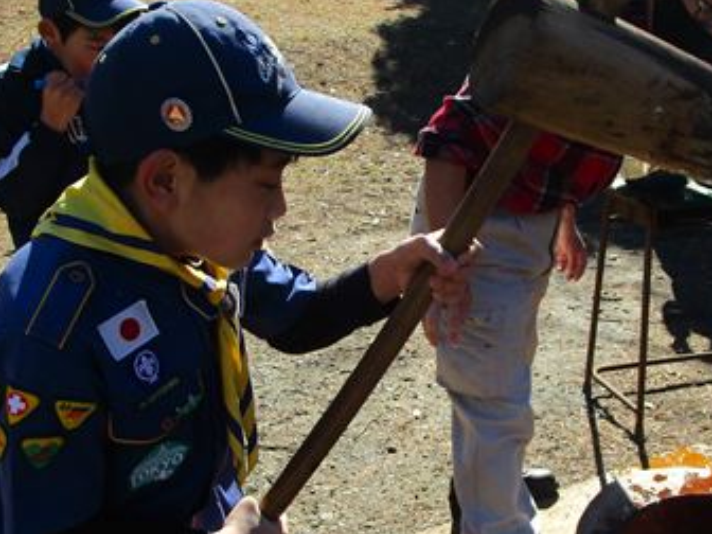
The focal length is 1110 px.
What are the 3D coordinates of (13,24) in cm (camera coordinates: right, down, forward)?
(-357, -252, 1216)

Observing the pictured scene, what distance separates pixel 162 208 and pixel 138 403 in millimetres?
304

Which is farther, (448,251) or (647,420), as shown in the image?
(647,420)

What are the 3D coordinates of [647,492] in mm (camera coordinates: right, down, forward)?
(636, 492, 2364)

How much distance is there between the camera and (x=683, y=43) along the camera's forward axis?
2981 mm

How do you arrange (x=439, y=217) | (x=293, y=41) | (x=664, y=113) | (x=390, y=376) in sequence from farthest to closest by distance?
(x=293, y=41) → (x=390, y=376) → (x=439, y=217) → (x=664, y=113)

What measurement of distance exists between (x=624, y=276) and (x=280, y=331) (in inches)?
165

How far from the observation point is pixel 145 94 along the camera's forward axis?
5.50ft

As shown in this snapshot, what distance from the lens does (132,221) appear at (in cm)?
176

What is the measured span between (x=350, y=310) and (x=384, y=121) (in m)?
6.78

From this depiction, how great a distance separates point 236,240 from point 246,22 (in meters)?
0.34

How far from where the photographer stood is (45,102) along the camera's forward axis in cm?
285

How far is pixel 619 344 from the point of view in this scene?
208 inches

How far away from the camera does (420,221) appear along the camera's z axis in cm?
306

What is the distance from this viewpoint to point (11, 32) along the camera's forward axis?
11.7m

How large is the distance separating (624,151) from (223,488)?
0.98 m

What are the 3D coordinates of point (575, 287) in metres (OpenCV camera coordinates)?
(1.19, 0.11, 5.99)

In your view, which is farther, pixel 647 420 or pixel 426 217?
pixel 647 420

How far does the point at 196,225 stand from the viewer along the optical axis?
1765 millimetres

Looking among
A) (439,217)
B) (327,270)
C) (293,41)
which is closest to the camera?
(439,217)

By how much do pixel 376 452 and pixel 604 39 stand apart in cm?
282

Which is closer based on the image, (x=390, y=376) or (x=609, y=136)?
(x=609, y=136)

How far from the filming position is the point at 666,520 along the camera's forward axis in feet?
7.74
